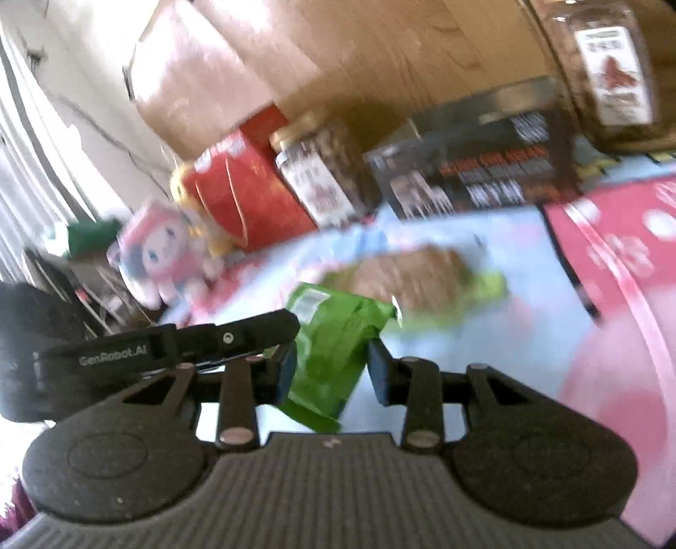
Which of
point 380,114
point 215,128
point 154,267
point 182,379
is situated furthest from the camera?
point 215,128

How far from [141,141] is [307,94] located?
53.3cm

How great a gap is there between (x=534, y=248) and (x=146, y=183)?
0.868 meters

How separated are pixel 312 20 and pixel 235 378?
0.459m

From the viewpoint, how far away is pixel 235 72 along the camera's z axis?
0.451m

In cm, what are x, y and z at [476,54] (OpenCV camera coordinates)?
(18.3, -26.9, 29.1)

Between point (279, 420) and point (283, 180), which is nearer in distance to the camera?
point (279, 420)

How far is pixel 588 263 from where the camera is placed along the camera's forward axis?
0.480 feet

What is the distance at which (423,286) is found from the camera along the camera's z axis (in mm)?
209

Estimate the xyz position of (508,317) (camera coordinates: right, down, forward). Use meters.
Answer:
(0.107, 0.028, 0.164)

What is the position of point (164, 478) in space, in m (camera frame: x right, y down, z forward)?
(-0.030, 0.037, 0.041)

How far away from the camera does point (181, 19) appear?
0.386m

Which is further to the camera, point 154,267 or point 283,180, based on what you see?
point 154,267

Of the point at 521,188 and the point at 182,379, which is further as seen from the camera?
the point at 521,188

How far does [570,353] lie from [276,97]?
0.522 meters

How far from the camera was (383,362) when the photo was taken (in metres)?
0.102

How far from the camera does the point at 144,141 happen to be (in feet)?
2.223

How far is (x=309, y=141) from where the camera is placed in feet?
1.186

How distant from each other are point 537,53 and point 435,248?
0.300 metres

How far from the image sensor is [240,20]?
36.6cm

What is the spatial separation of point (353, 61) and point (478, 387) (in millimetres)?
441

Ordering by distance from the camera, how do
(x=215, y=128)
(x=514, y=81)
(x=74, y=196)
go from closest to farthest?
(x=514, y=81), (x=215, y=128), (x=74, y=196)

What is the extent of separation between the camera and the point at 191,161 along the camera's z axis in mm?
664
